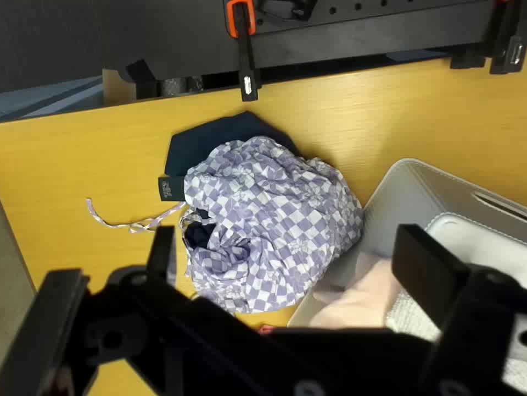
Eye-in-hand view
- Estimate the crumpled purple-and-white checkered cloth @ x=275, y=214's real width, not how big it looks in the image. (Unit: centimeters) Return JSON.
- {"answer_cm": 23.8}
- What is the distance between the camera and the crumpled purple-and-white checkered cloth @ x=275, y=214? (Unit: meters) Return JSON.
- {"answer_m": 0.538}
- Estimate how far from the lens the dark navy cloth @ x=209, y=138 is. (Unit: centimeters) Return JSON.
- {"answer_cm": 60.2}
